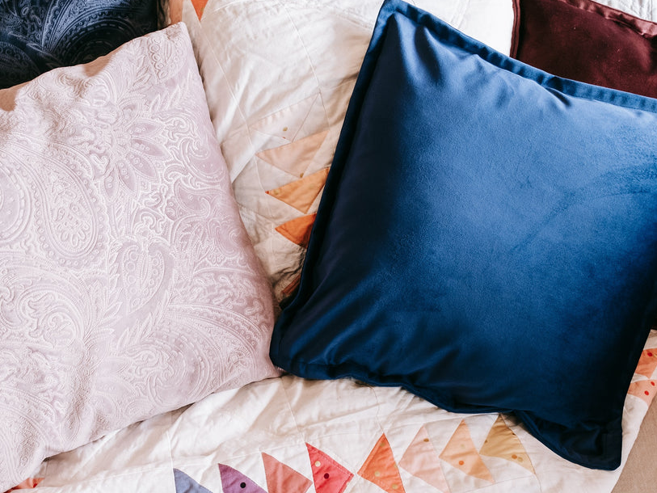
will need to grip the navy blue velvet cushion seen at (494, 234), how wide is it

Around 0.449 m across.

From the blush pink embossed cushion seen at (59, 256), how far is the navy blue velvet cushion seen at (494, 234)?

Best guess: 0.475 m.

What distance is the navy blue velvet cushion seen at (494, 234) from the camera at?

About 1.031 m.

